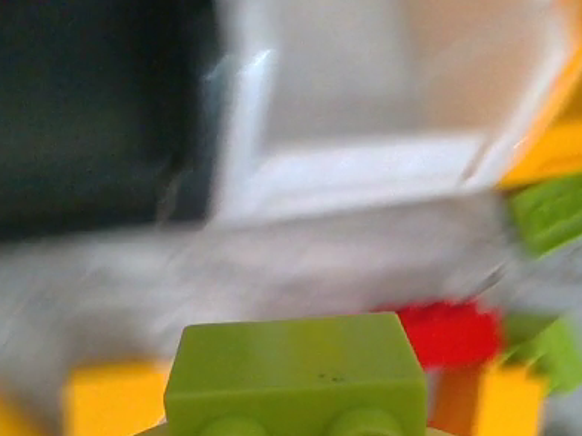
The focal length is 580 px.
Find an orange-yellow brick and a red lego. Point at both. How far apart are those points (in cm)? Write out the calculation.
Orange-yellow brick: at (487, 405), depth ≈ 23.3 cm
Red lego: at (455, 335), depth ≈ 22.8 cm
Difference in the image plane ≈ 3.2 cm
Depth difference = 23.3 - 22.8 = 0.5 cm
Total distance = sqrt(difference in the image plane^2 + depth difference^2) = sqrt(3.2^2 + 0.5^2) = 3.2 cm
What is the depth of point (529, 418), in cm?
24.0
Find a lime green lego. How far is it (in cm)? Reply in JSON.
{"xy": [296, 417], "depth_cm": 6.9}
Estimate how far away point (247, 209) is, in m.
0.195
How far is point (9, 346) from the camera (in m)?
0.198
